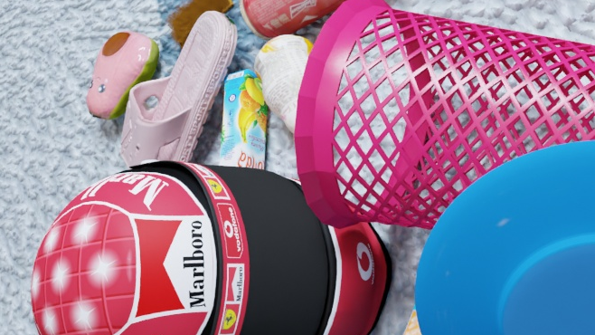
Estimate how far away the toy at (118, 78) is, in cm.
95.4
